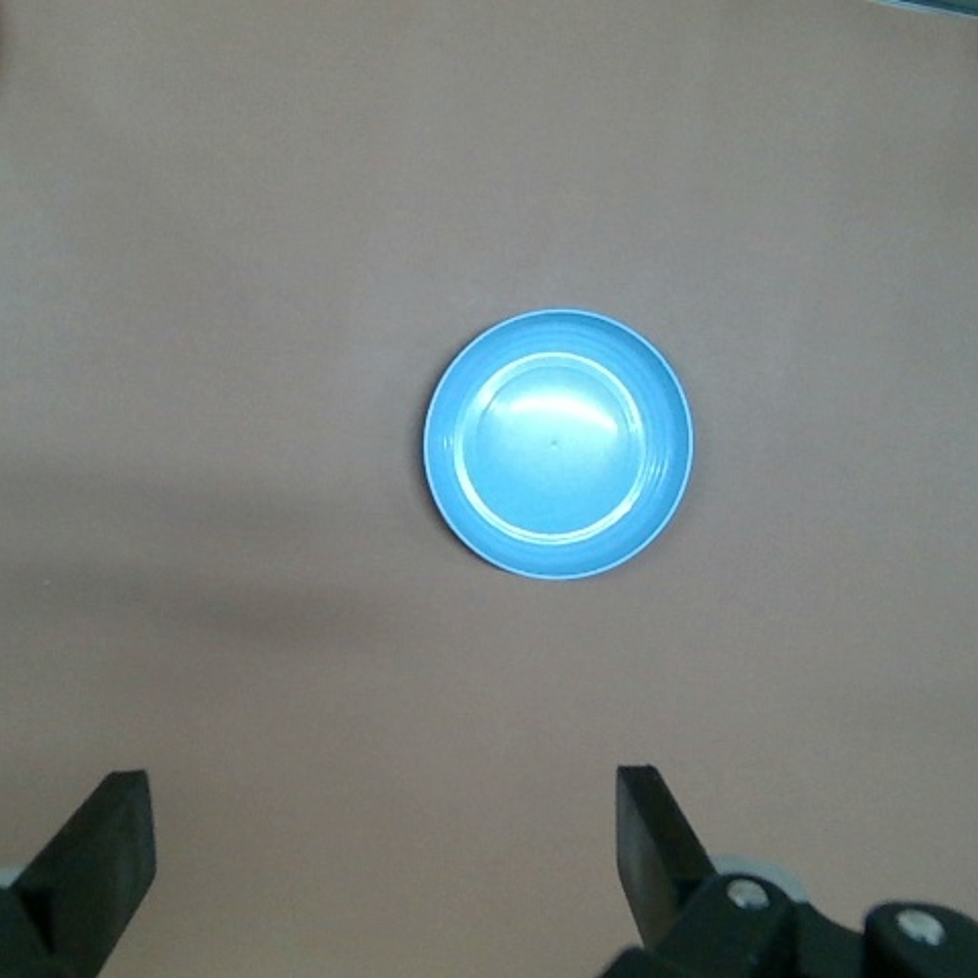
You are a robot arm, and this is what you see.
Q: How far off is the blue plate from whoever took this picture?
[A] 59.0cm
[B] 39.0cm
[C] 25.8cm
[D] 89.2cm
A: A
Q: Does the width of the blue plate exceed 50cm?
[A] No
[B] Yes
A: A
